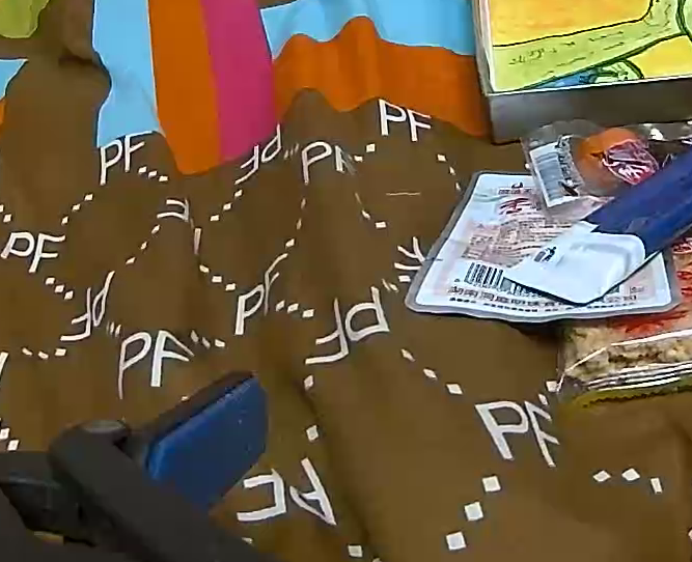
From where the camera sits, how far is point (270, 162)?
0.39m

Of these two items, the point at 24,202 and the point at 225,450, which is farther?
the point at 24,202

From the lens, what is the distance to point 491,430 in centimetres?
21.3

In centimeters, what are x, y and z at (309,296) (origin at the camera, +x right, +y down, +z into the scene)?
(-1.3, 0.6, 27.9)

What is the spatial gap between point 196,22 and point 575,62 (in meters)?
0.25

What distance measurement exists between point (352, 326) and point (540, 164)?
0.14m

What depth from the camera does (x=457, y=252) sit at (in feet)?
1.02

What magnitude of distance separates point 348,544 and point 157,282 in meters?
0.15

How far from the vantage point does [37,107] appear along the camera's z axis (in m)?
0.43

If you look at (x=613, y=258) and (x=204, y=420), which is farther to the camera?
(x=613, y=258)

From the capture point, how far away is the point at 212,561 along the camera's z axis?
72 millimetres

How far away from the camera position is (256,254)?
1.138ft

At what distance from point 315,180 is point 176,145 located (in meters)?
0.14

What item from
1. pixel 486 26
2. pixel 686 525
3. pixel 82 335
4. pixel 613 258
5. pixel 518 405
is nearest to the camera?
pixel 686 525

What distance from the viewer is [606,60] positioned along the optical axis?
431 mm

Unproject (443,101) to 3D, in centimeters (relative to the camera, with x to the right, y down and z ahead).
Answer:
(5.3, -10.0, 41.9)

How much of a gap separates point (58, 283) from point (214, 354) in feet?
0.36

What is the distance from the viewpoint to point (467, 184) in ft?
1.26

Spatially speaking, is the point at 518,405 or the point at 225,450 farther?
the point at 518,405

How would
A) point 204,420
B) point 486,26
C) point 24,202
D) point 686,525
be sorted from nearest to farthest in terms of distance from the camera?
point 204,420 → point 686,525 → point 24,202 → point 486,26

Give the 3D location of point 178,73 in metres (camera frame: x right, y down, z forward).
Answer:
(-0.110, -0.128, 0.473)

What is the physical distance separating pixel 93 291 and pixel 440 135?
19.1 cm

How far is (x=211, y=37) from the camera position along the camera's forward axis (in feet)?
1.58
